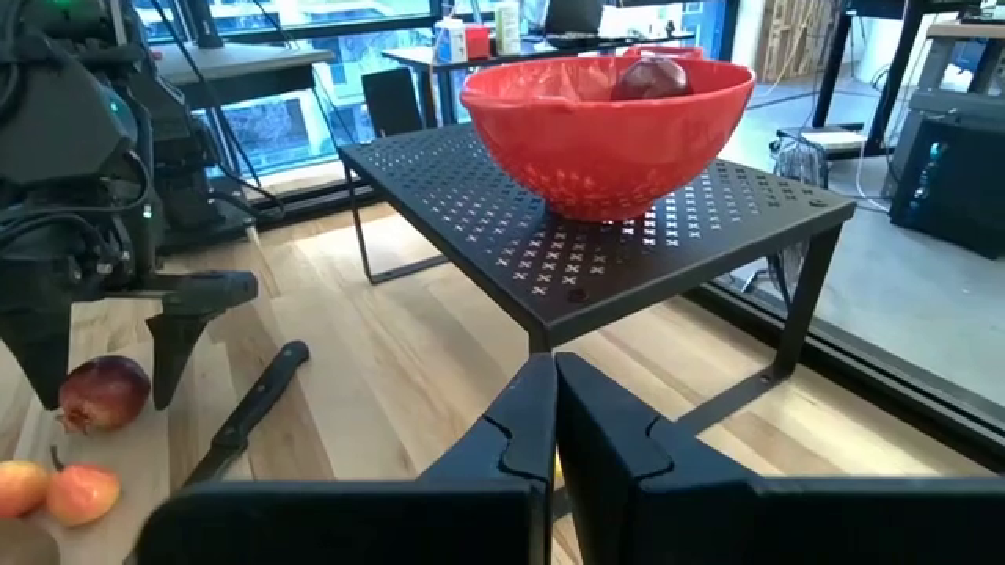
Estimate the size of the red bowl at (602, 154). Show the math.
Actual size ≈ 11.6 cm
Opposite edges: (481, 138), (727, 138)
Size in the image = 727 − 481 = 246 px
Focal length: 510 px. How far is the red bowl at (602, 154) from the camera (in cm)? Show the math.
Distance = focal length × actual size ÷ size in the image = 510 × 11.6 ÷ 246 = 24.0 cm
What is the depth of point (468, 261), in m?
0.253
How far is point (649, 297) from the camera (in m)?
0.226
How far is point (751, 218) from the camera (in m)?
0.277
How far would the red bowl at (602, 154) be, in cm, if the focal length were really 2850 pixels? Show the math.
Distance = focal length × actual size ÷ size in the image = 2850 × 11.6 ÷ 246 = 134.4 cm
